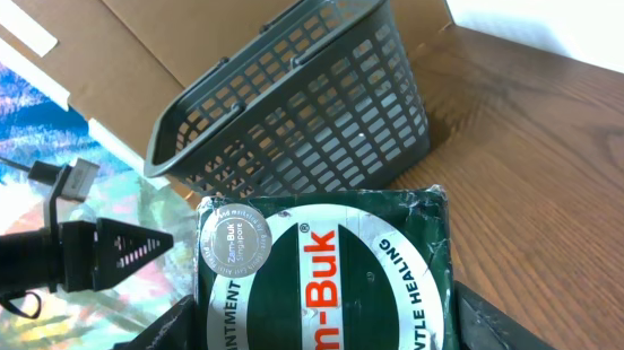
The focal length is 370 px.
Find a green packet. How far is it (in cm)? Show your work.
Location: (326, 312)
Endpoints: (196, 295), (452, 288)
Apparent span = sqrt((452 - 196)^2 + (295 - 288)^2) = 256 px
Physical span ≈ 6.0 cm
Distance = focal length * physical span / apparent span = 370 * 6.0 / 256 = 8.7 cm
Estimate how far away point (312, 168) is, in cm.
55.5
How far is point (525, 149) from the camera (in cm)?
51.5
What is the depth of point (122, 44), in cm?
75.9
